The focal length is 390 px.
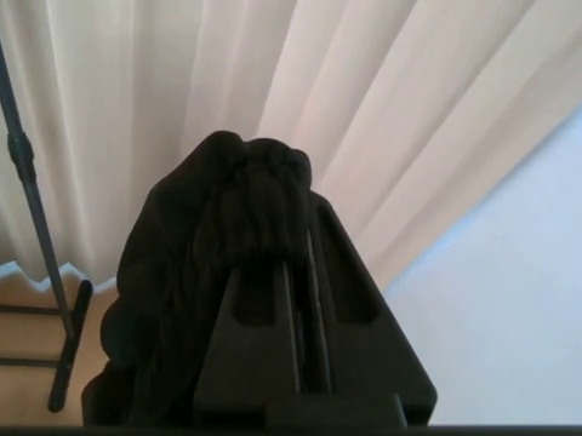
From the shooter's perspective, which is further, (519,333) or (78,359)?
(78,359)

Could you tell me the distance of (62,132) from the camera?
79.2 centimetres

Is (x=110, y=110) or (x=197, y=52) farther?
(x=110, y=110)

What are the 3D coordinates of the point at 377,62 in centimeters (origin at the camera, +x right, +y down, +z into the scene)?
(15.4, -27.9, 71.9)

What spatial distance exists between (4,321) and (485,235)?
1.399m

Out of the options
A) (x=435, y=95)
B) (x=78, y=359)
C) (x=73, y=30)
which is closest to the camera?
(x=73, y=30)

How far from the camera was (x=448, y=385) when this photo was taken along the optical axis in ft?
3.490

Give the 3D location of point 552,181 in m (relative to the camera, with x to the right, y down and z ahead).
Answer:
(0.545, -0.078, 0.867)

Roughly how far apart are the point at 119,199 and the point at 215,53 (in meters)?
0.536

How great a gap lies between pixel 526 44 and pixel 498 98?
0.369 ft

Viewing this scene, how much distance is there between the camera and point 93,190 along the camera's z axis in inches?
37.38

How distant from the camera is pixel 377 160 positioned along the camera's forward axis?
3.021 feet

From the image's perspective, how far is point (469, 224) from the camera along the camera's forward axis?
107.6 cm

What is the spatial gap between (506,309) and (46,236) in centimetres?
100.7

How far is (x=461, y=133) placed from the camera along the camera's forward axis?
869 mm

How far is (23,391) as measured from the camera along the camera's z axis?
3.462ft

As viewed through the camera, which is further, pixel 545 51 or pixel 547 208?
pixel 547 208

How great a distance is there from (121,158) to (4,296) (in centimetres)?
69.1

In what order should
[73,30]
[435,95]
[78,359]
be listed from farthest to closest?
[78,359]
[435,95]
[73,30]

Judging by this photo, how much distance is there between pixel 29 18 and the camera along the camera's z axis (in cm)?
64.2

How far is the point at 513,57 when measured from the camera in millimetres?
733

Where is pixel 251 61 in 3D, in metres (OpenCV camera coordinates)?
(-0.072, -0.285, 0.712)

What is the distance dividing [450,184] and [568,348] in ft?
1.372
